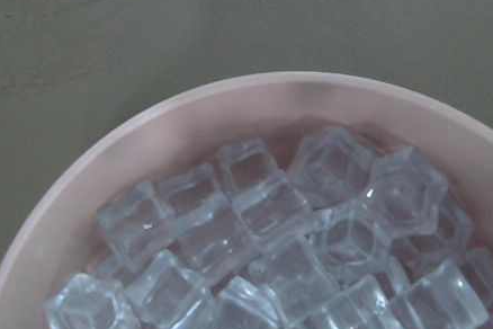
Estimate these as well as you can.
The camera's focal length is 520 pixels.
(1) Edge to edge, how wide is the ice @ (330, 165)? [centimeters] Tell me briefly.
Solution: A gripper closing on the ice @ (330, 165) needs an opening of about 2.9 centimeters.
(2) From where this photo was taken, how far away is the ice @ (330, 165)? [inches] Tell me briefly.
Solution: Seen from the camera, the ice @ (330, 165) lies at a depth of 7.7 inches.
